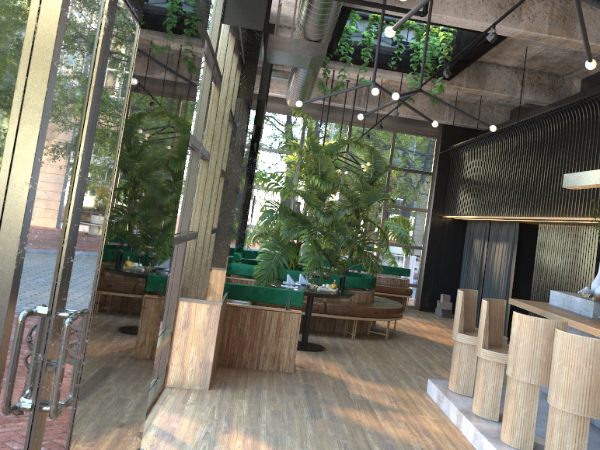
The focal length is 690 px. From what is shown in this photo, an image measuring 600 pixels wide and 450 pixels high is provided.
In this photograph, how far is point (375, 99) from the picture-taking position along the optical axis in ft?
45.3

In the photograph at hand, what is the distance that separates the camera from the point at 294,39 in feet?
24.0

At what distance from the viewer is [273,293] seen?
7.45 metres

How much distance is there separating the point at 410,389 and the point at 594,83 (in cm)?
588

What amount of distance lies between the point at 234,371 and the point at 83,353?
19.5ft

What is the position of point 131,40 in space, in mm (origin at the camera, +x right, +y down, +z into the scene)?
(-336, -374, 1426)

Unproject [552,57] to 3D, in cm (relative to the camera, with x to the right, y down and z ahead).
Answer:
(370, -245, 964)

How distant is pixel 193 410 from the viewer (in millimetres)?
5739

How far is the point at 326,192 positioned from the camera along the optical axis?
1083 cm

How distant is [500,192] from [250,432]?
23.2 ft

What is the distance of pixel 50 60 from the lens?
4.66 ft

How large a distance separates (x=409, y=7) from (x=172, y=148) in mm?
5687

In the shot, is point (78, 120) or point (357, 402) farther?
point (357, 402)

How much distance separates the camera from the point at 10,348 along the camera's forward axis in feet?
4.68

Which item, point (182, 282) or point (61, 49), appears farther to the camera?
point (182, 282)

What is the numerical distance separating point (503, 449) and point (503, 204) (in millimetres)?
6411

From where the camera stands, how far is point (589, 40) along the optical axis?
7243mm

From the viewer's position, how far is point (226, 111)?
6.37 m

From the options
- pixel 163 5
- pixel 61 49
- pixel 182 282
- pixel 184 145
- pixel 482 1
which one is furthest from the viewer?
pixel 482 1

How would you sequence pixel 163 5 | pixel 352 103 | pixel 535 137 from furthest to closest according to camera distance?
pixel 352 103, pixel 535 137, pixel 163 5

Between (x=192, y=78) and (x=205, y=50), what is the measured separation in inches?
149

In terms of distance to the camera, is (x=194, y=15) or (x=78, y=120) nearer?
(x=78, y=120)

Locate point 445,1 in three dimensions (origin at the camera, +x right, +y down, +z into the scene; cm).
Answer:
(155, -240, 716)
